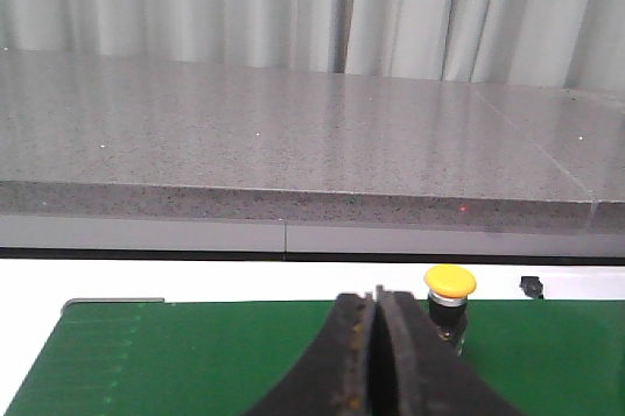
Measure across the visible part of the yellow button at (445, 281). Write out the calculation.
Actual size ≈ 3.7 cm
Opposite edges: (426, 281), (475, 281)
Size in pixels = 475 - 426 = 49 px
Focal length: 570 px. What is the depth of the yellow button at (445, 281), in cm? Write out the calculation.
Distance from the camera = focal length · actual size / size in pixels = 570 · 3.7 / 49 = 43.0 cm
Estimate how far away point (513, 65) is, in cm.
129.4
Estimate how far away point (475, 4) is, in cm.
118.2
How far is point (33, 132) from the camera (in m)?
0.739
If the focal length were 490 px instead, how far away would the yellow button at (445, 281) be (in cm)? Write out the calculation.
Distance from the camera = focal length · actual size / size in pixels = 490 · 3.7 / 49 = 37.0 cm
